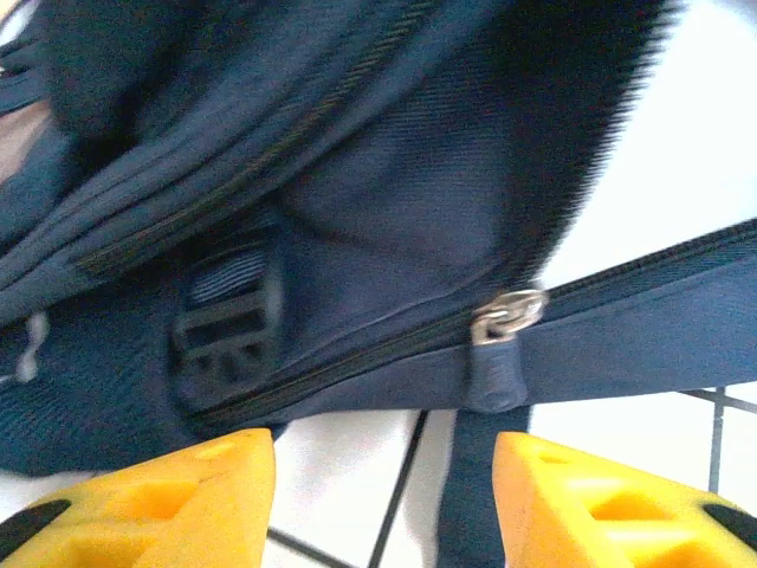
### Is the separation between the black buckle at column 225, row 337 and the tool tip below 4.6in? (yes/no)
yes

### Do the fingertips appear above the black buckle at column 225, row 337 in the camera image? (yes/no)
no

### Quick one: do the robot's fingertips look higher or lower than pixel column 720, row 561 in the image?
higher

